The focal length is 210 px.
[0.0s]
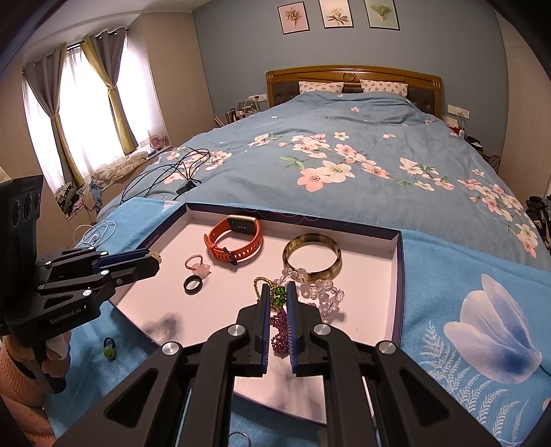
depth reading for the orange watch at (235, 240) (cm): 26
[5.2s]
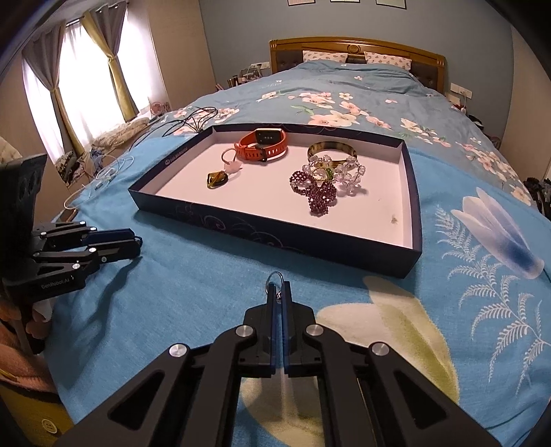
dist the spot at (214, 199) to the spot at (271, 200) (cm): 6
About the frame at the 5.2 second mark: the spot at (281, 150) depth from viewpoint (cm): 25
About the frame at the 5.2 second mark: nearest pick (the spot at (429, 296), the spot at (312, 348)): spot at (312, 348)
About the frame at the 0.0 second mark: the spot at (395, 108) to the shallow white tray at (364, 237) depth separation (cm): 97
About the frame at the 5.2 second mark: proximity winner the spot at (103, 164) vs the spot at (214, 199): spot at (214, 199)
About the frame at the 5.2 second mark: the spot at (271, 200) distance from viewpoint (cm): 20
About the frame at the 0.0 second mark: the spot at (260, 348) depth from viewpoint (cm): 7
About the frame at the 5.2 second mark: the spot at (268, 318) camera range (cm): 9
